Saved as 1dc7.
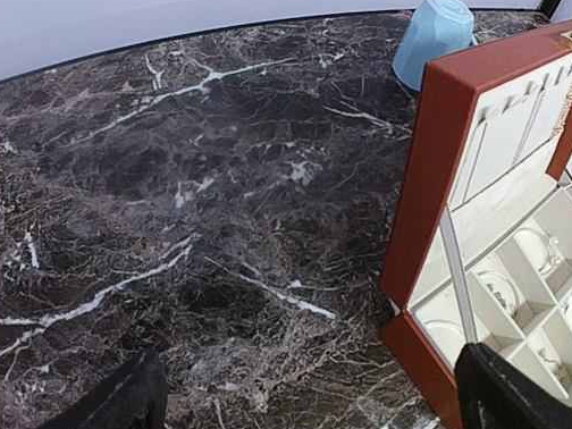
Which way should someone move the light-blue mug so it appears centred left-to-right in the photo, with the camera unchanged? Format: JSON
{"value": "left"}
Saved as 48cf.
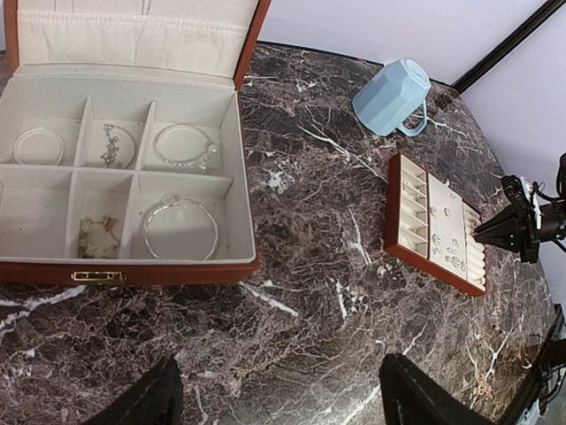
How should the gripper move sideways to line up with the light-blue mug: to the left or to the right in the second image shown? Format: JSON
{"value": "right"}
